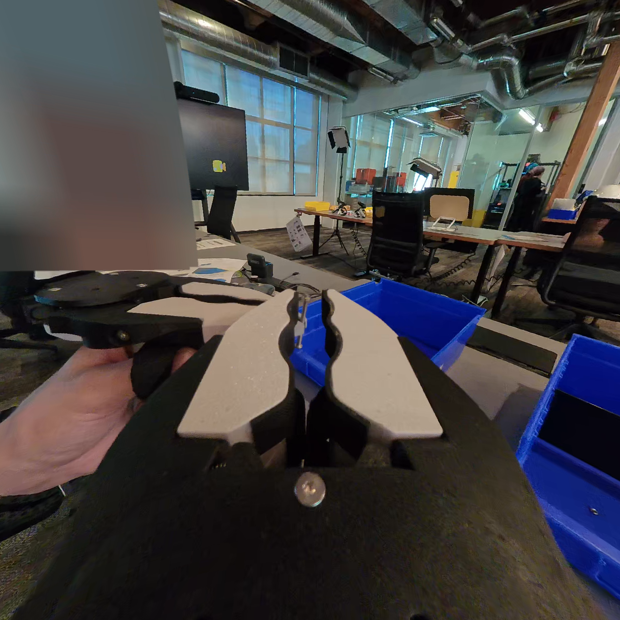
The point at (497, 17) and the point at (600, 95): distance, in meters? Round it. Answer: 1.6 m
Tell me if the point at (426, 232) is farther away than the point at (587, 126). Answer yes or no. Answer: No
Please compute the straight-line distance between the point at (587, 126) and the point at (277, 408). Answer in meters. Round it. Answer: 5.3 m
